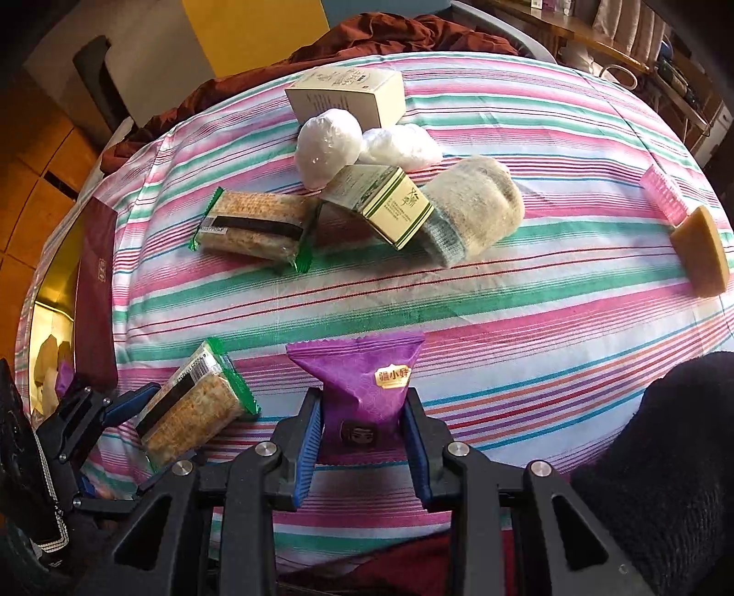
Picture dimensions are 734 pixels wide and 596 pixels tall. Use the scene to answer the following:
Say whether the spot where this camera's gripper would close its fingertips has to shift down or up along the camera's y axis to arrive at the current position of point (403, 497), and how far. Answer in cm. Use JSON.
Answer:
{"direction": "down", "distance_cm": 6.1}

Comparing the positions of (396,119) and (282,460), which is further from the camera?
(396,119)

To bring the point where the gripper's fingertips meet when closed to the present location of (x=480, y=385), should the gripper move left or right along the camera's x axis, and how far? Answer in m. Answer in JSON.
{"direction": "right", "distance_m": 0.065}

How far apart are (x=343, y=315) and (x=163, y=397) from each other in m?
0.136

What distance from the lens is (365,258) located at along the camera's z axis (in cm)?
17.8

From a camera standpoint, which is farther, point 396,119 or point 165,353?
point 396,119

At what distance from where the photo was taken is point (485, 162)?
138 millimetres

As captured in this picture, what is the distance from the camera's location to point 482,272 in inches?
6.37

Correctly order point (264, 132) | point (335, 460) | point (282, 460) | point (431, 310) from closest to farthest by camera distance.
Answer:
point (282, 460), point (335, 460), point (431, 310), point (264, 132)

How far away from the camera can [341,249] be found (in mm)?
183

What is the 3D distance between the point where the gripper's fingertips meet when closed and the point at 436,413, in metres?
0.045

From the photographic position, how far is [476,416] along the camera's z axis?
0.138 m

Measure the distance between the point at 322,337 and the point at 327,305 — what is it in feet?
0.067

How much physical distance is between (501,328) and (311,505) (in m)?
0.153

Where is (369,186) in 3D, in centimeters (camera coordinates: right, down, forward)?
(0.4, -6.4, 12.5)

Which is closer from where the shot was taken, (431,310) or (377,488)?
(377,488)

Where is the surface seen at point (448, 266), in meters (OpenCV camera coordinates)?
(0.048, -0.029, 0.148)

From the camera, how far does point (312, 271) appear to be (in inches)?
7.17

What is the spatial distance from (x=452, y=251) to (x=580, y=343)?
0.334ft

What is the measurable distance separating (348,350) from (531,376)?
0.108m

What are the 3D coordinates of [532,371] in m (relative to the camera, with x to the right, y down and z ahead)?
(0.099, 0.029, 0.139)

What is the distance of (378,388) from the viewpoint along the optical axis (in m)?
0.102

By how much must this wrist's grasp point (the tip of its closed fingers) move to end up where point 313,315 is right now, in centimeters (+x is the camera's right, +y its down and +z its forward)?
(-3.1, -3.9, 4.3)

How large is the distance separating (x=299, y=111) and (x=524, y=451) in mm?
328

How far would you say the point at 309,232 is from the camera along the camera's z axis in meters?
0.175

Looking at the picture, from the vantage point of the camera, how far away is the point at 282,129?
0.239 m

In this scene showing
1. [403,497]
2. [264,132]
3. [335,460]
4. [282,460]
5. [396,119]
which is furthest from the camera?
[264,132]
